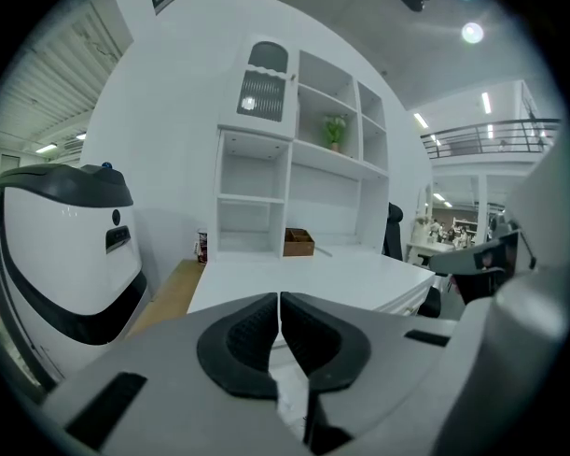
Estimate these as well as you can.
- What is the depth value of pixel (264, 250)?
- The depth is 66 centimetres.
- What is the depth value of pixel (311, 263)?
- The depth is 58 centimetres.
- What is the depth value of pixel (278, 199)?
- The depth is 53 centimetres.
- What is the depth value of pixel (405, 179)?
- The depth is 124 centimetres.
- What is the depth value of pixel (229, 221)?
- The depth is 70 centimetres.
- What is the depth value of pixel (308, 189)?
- The depth is 83 centimetres.
